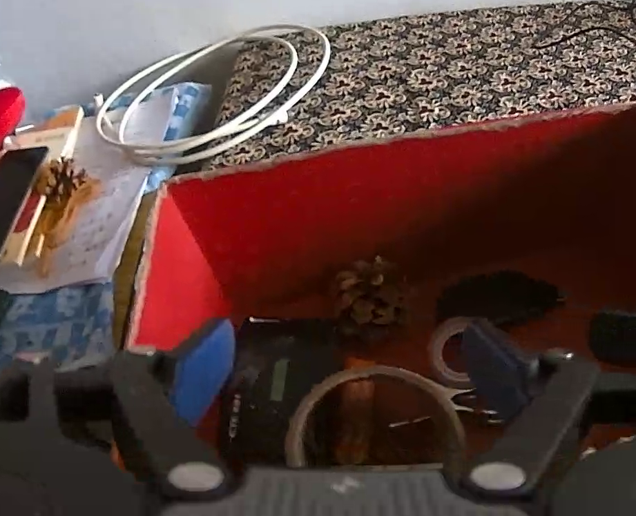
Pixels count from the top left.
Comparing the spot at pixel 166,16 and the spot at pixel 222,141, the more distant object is the spot at pixel 166,16.
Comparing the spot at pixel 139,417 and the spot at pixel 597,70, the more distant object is the spot at pixel 597,70.
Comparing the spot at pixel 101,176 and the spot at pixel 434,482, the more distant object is the spot at pixel 101,176.
